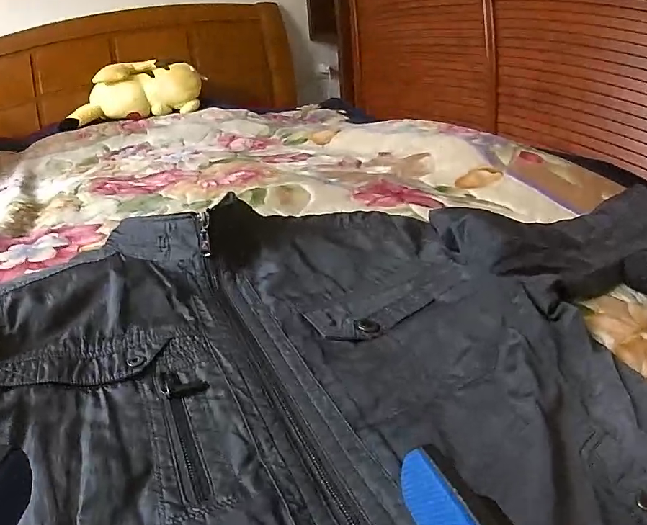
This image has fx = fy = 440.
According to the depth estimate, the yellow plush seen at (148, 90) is 130 centimeters from the camera.
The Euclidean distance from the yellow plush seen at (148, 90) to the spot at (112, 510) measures 140 centimeters.
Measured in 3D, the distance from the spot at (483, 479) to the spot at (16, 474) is 20 centimeters.
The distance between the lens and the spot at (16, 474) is 8 centimeters.
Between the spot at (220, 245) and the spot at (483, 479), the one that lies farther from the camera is the spot at (220, 245).
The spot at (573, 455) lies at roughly 20 centimeters from the camera.
